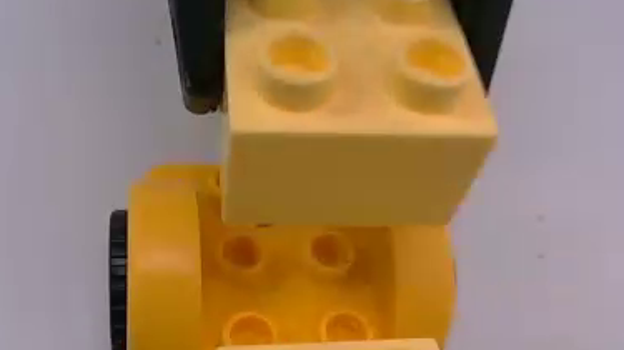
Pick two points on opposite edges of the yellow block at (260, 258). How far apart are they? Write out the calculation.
Real span ≈ 5.5 cm
Opposite edges: (129, 272), (448, 238)
Apparent span = √((448 − 129)² + (272 − 238)²) = 321 px
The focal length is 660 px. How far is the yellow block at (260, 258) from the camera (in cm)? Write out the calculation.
Distance from the camera = focal length × real span / apparent span = 660 × 5.5 / 321 = 11.3 cm
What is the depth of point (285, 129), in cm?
7.4
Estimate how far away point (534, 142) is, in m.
0.180
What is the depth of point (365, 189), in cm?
8.3
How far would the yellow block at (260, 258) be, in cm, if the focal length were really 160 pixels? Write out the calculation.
Distance from the camera = focal length × real span / apparent span = 160 × 5.5 / 321 = 2.7 cm
